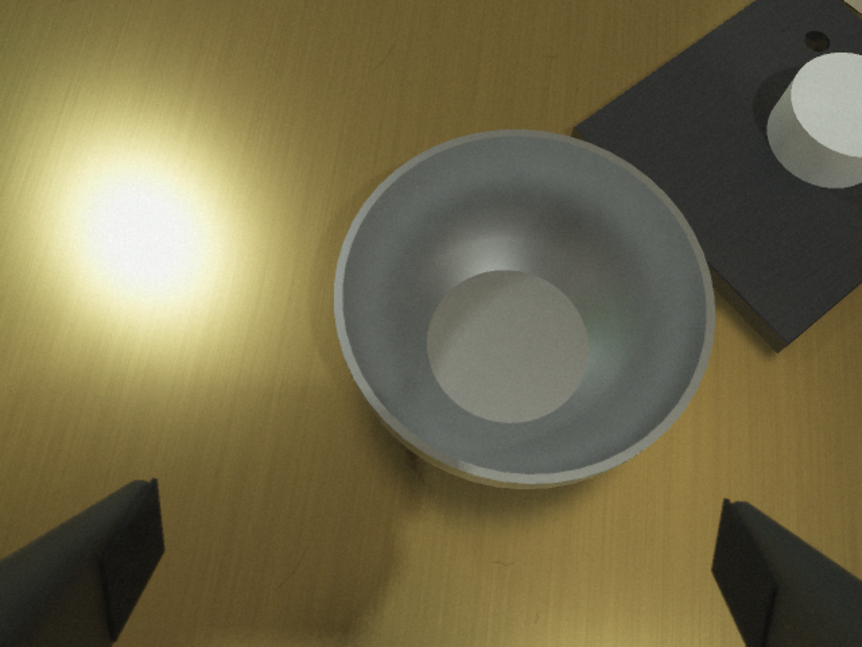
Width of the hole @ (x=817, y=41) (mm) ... 10
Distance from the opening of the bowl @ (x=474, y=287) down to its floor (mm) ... 47
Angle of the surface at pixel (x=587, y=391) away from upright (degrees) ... 54
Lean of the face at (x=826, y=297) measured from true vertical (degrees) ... 90
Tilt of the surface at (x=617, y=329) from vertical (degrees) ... 50
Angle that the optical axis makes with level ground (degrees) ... 69
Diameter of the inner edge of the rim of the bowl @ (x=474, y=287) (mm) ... 108
